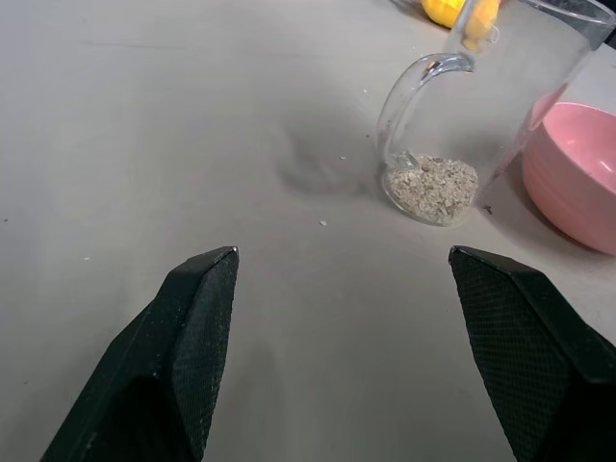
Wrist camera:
1. Guess how far the spot at pixel <191, 355> is from the lens. (in metres)
0.065
2. What is the Euclidean distance between the spot at pixel <191, 355> and the spot at pixel <180, 316> in metres?
0.007
3. From where this photo was taken, how far away is the spot at pixel <200, 206> in metres?
0.189
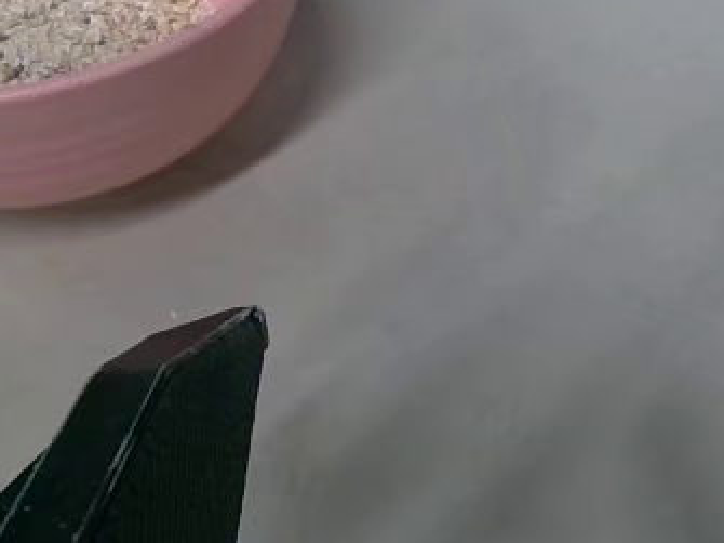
4. Guess how far the spot at pixel <320, 128> is from the lens. (in metres)
0.219
5. What is the Euclidean distance between the spot at pixel <586, 312> and the spot at pixel <470, 360> in metres?
0.029
6. From where this photo was taken, how far away is the spot at pixel <407, 379> in metres?
0.172
